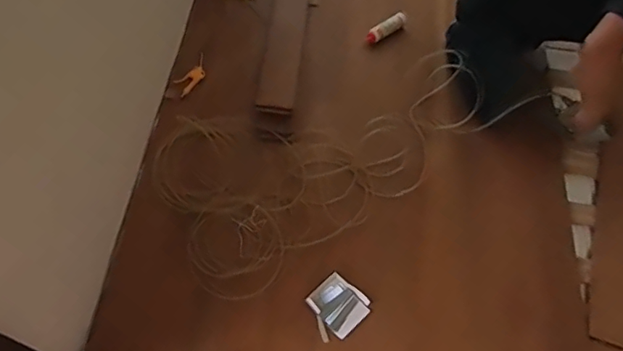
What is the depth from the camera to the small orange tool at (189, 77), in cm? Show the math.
Edges: (203, 58), (174, 86)
True size parallel to the image plane ≈ 15.4 cm
Size in pixels = √((203 - 174)² + (86 - 58)²) = 40 px
Focal length ≈ 510 px
Distance = focal length · true size / size in pixels = 510 · 15.4 / 40 = 196.3 cm
